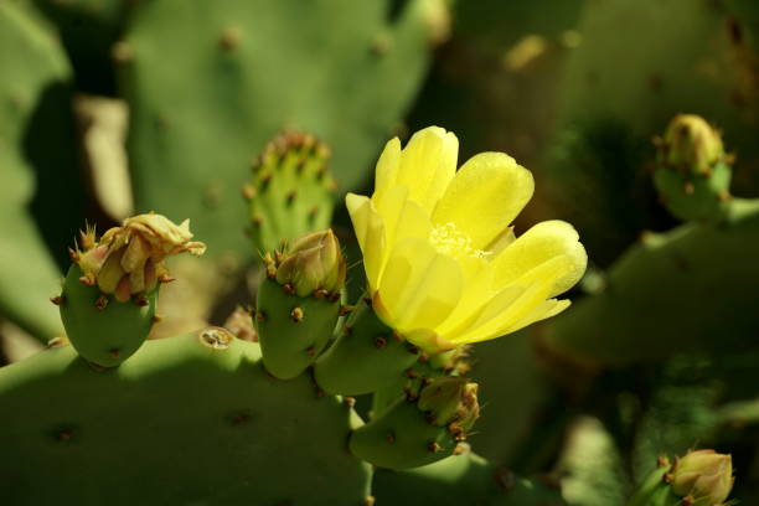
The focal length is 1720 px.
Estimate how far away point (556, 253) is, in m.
0.498
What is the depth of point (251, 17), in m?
0.799
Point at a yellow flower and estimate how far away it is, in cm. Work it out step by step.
Pixel: (458, 246)
Edge pixels: (376, 181), (552, 315)
Size in the image = √((552 - 376)² + (315 - 181)²) = 221 px
True size ≈ 6.2 cm
Depth = focal length × true size / size in the image = 1720 × 6.2 / 221 = 48.3 cm
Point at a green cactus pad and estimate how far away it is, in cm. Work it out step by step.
Pixel: (289, 191)
Edge pixels: (269, 251), (308, 135)
Size in the image = √((308 - 269)² + (251 - 135)²) = 122 px
True size ≈ 4.7 cm
Depth = focal length × true size / size in the image = 1720 × 4.7 / 122 = 66.3 cm
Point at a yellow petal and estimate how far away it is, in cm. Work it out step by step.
Pixel: (504, 313)
Edge pixels: (455, 342), (550, 283)
Size in the image = √((550 - 455)² + (342 - 283)²) = 112 px
True size ≈ 3.1 cm
Depth = focal length × true size / size in the image = 1720 × 3.1 / 112 = 47.6 cm
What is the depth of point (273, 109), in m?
0.802
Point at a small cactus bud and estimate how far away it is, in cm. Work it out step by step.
Pixel: (692, 170)
Edge pixels: (682, 114), (702, 220)
Size in the image = √((702 - 682)² + (220 - 114)²) = 108 px
True size ≈ 4.0 cm
Depth = focal length × true size / size in the image = 1720 × 4.0 / 108 = 63.7 cm
